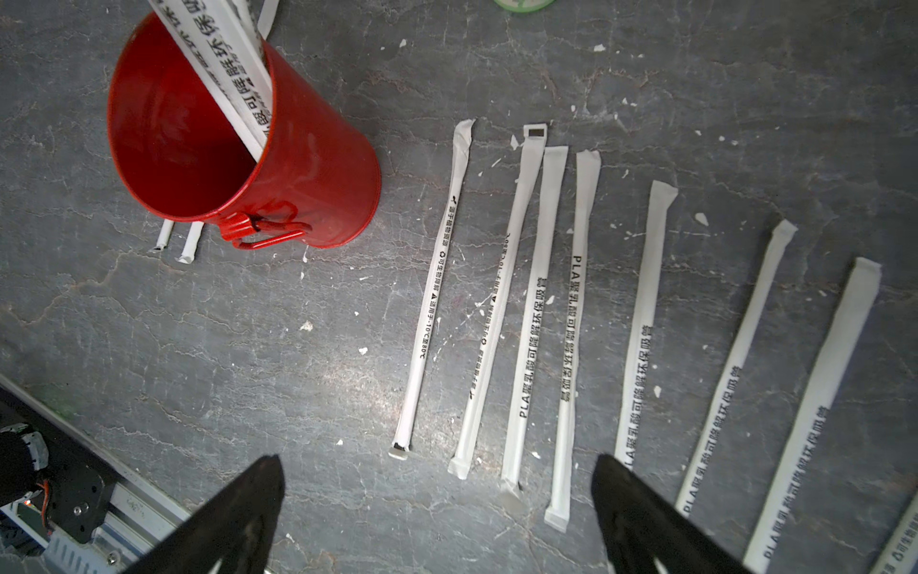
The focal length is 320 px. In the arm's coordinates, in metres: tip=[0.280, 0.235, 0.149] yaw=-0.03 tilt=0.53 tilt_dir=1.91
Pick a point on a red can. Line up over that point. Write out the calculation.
Red can: pixel (318, 164)
Going straight down, the gripper lands at: (483, 369)
Offset right in the picture ≈ -0.079 m
Offset up in the picture ≈ 0.113 m
Picture right, in the arm's axes = (cos(yaw), sin(yaw)) = (cos(-0.03), sin(-0.03)) = (1.000, -0.030)
Picture up, in the arm's axes = (-sin(yaw), cos(yaw)) = (0.030, 1.000)
Move = offset right · picture right + offset up · picture up = -0.079 · (1.000, -0.030) + 0.113 · (0.030, 1.000) = (-0.076, 0.115) m
Goal = tip + move = (0.280, 0.235) + (-0.076, 0.115) = (0.204, 0.350) m
Distance to move = √((-0.076)² + 0.115²) = 0.138 m
Already lined up (within 0.02 m)? 0.138 ≥ 0.02, so no
